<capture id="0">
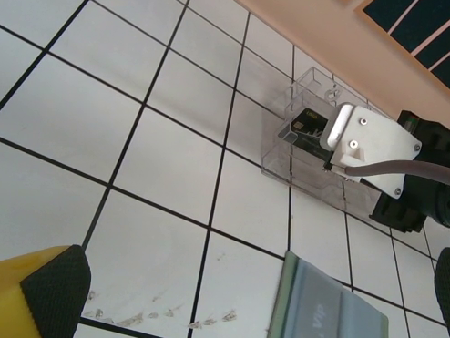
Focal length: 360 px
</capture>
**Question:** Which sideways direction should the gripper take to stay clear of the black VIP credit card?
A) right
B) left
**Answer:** B)

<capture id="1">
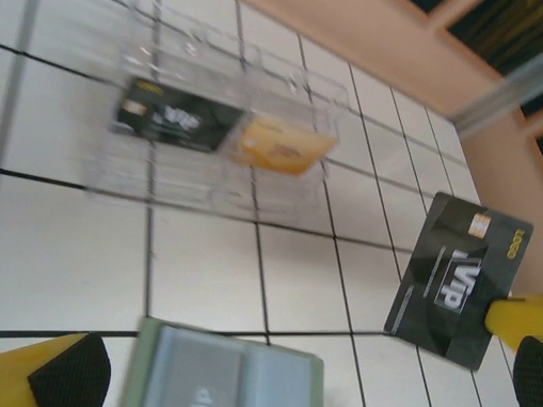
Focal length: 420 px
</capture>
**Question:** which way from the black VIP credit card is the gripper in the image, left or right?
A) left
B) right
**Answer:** B)

